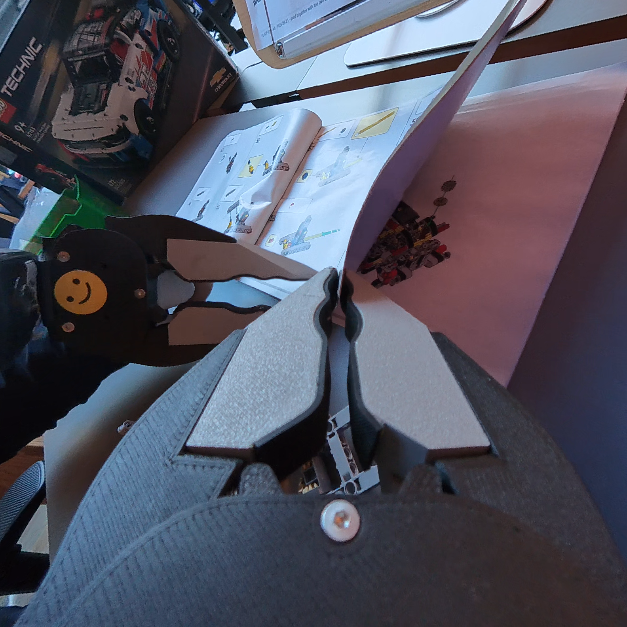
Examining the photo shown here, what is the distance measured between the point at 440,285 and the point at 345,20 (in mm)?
221

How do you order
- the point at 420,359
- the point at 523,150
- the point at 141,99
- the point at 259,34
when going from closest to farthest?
1. the point at 420,359
2. the point at 523,150
3. the point at 259,34
4. the point at 141,99

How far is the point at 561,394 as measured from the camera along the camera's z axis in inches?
5.17

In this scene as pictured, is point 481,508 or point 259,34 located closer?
point 481,508

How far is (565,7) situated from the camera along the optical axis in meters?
0.201

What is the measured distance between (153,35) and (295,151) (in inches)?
18.39

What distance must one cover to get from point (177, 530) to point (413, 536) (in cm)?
3.6

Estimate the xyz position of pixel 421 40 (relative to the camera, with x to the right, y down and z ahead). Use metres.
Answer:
(0.105, -0.262, 0.286)

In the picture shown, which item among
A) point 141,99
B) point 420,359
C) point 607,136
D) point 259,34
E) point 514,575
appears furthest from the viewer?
point 141,99

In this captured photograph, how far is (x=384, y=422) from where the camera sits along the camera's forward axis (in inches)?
2.71

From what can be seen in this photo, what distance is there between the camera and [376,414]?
0.071 meters

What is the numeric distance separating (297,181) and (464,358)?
0.958 ft

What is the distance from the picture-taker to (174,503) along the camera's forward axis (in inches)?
2.32

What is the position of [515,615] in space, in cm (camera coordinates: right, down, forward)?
(2.6, 3.8, 4.0)

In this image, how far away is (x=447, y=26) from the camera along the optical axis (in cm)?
26.9

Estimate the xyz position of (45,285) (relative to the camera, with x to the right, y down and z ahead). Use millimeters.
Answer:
(-147, -16, 191)

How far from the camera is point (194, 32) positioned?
56.3cm

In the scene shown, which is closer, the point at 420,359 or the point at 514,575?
the point at 514,575

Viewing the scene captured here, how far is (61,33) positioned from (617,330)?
0.823 meters

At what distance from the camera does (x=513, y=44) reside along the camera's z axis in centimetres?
21.9

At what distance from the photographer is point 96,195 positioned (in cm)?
63.2

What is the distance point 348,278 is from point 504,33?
5.64 inches

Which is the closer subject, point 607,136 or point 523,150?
point 607,136
